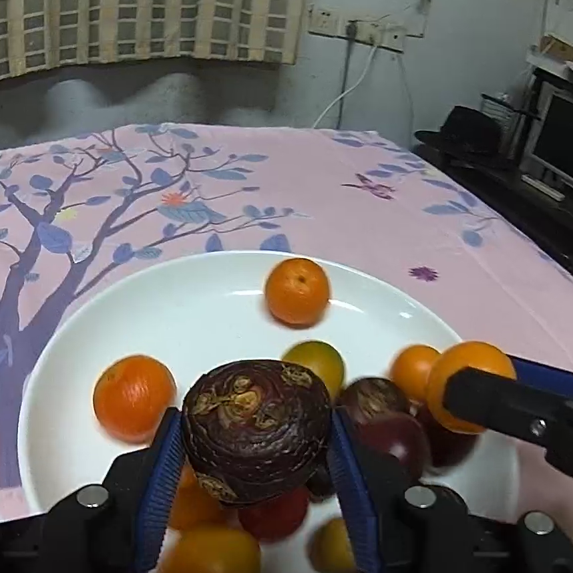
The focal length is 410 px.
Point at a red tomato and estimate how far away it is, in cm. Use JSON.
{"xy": [269, 521], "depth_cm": 15.1}
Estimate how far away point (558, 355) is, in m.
0.284
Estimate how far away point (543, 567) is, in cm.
5.0
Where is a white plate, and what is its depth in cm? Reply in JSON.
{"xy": [195, 314], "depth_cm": 26.5}
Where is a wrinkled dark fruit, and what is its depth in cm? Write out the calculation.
Position in the image: (254, 419)
Opposite edges: (183, 435), (329, 431)
Size in pixels = √((329 − 183)² + (435 − 431)²) = 146 px
True size ≈ 4.0 cm
Distance = focal length × true size / size in pixels = 410 × 4.0 / 146 = 11.2 cm
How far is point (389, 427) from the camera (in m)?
0.171
